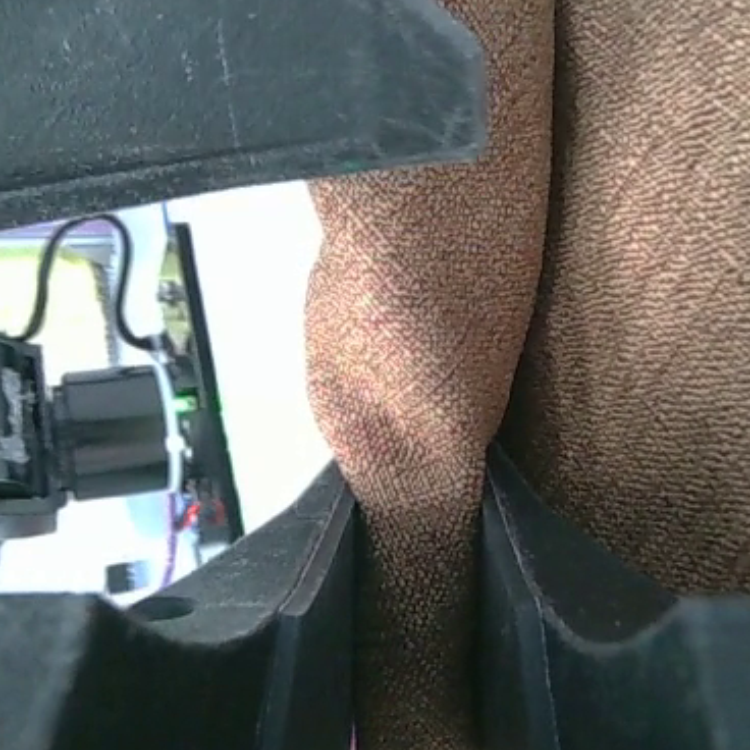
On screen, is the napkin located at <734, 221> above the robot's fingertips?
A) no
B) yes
B
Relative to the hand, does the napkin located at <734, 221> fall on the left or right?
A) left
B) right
B
